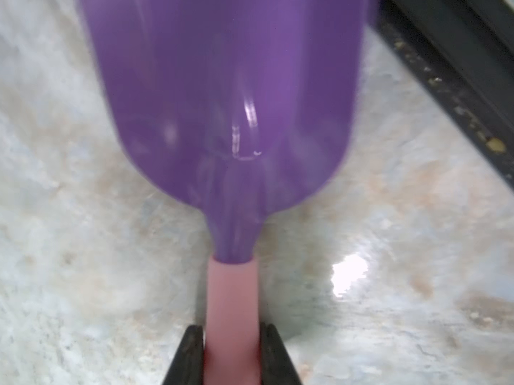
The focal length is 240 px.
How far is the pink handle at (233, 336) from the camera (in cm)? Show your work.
Real size: about 1.7 cm
Edges: (205, 337), (258, 336)
Size in the image = sqrt((258 - 205)^2 + (337 - 336)^2) = 53 px
Depth = focal length * real size / size in the image = 240 * 1.7 / 53 = 7.7 cm
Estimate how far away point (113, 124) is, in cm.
9.1
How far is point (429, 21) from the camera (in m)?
0.07
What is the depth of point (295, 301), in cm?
9.2
